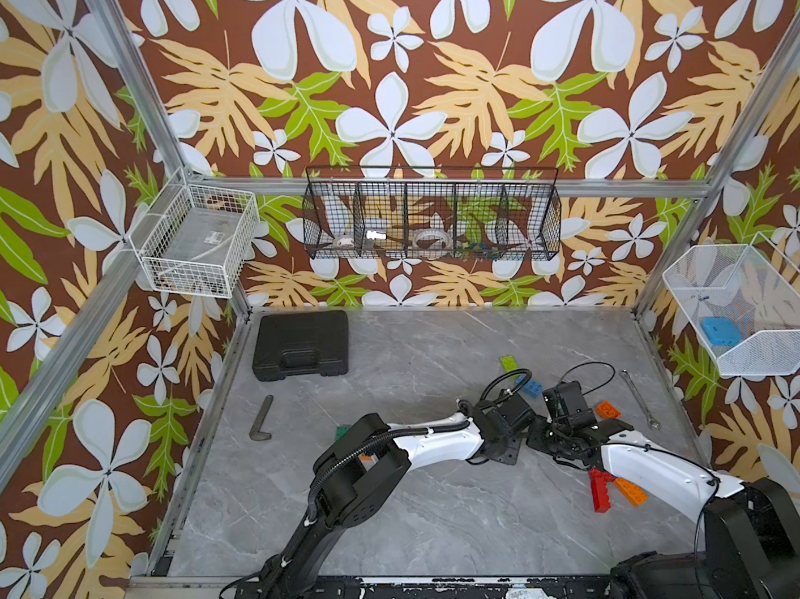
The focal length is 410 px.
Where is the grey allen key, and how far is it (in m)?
(255, 433), 0.969 m
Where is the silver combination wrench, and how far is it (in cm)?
(624, 371), 108.6 cm
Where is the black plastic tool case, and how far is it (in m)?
(282, 348), 1.059 m
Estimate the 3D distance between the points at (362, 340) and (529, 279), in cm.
51.1
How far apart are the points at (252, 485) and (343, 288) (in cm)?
58.6
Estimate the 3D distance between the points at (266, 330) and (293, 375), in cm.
14.5
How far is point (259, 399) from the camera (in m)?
1.03
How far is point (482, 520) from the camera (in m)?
0.86
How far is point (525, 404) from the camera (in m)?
0.74
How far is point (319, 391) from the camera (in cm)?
105.4
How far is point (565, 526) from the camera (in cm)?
85.0
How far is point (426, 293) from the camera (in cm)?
123.8
